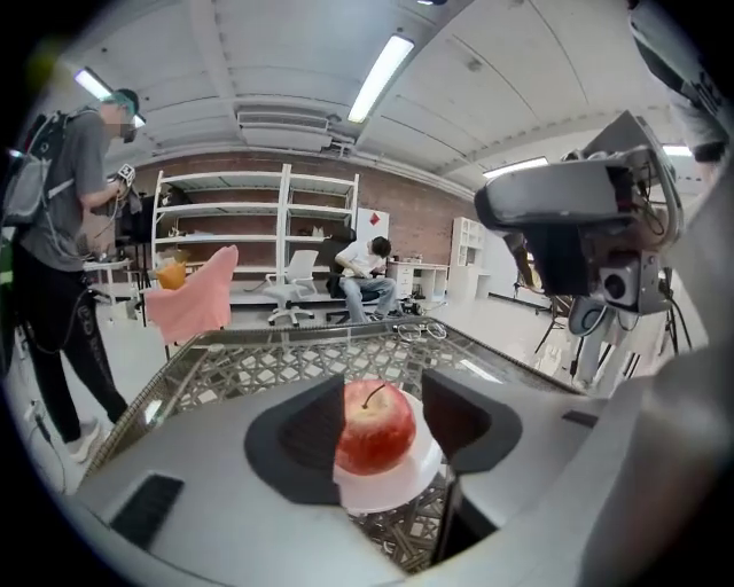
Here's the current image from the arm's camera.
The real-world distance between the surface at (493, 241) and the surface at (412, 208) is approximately 7.7 feet.
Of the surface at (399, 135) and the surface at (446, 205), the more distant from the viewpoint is the surface at (446, 205).
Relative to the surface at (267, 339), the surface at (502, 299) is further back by 10.7 feet.
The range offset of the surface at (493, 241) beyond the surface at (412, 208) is 2.2 feet.
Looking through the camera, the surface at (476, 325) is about 7.0 feet away.
